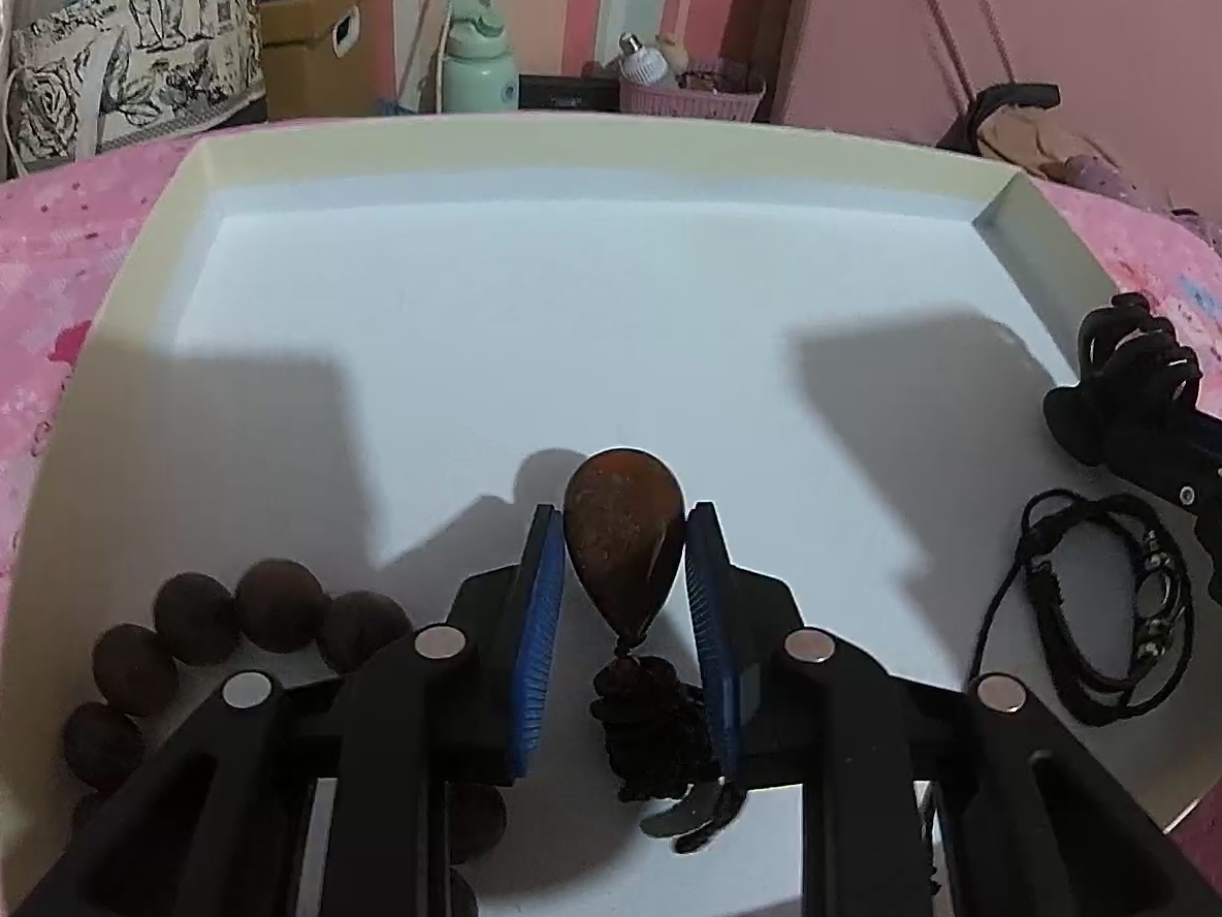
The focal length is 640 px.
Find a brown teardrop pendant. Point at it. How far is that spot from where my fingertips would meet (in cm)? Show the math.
Where the fingertips would meet: pixel (621, 535), depth ≈ 13.1 cm
Brown teardrop pendant: pixel (624, 505), depth ≈ 11.8 cm
Forward = object depth - fingertip depth = 11.8 - 13.1 = -1.3 cm
Right of the fingertips ≈ 0.1 cm
Down from the fingertips ≈ -0.9 cm
Distance = √(forward² + right² + down²) = √((-1.3)² + 0.1² + (-0.9)²) = 1.6 cm
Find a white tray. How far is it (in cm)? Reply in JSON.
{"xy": [361, 342], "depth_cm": 16.5}
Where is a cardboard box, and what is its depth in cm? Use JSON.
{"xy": [315, 39], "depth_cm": 52.2}
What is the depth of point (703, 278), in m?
0.200
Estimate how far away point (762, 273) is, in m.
0.207
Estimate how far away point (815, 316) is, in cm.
19.7
